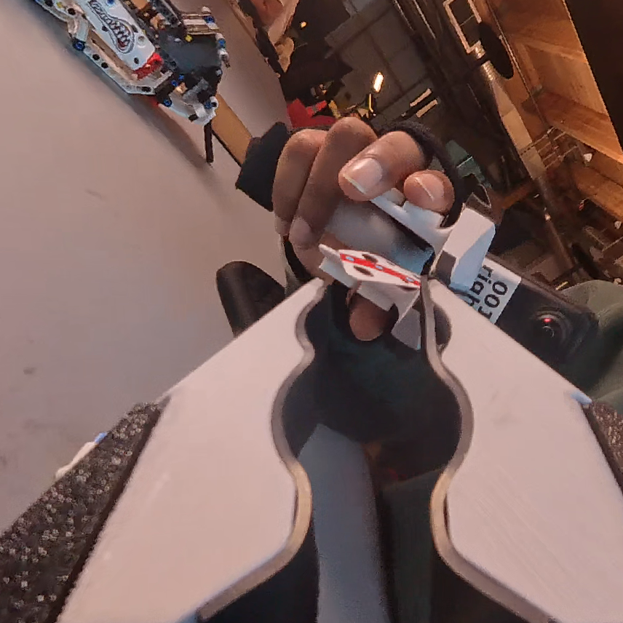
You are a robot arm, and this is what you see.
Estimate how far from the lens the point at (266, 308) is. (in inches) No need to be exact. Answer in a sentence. The point at (266, 308) has a depth from the camera of 17 inches.
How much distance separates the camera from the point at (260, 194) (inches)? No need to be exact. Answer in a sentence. From where the picture was taken, the point at (260, 194) is about 12 inches away.
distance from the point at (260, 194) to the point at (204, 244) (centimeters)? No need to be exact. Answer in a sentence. The point at (260, 194) and the point at (204, 244) are 16 centimeters apart.
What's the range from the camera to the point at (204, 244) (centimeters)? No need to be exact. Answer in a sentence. Along the camera's viewing axis, the point at (204, 244) is 45 centimeters out.
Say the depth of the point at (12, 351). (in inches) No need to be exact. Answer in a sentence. The distance from the camera to the point at (12, 351) is 9 inches.
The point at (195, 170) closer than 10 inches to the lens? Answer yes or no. No.
